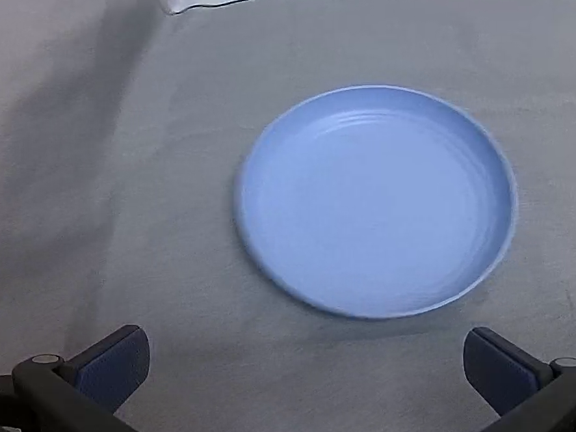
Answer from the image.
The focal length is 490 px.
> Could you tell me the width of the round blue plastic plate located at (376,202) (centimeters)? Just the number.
20.5
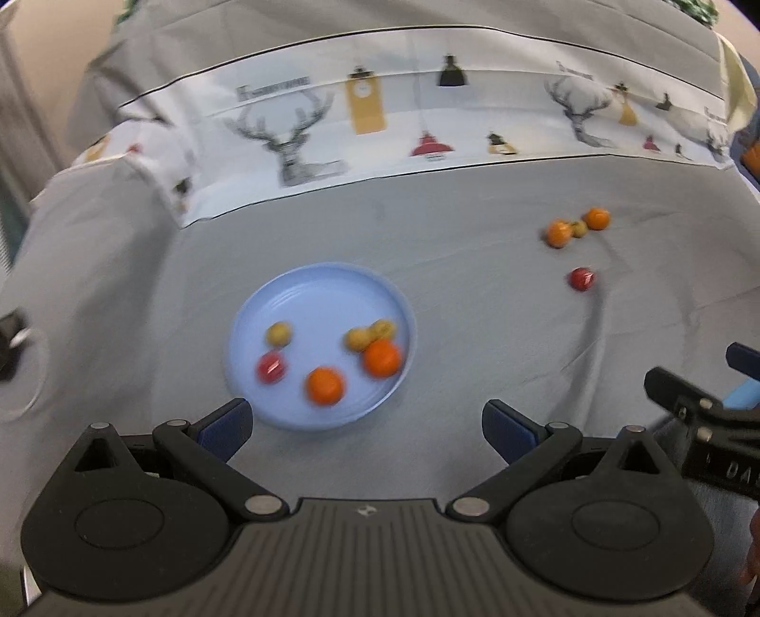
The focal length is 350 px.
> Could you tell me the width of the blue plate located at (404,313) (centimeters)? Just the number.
20.1
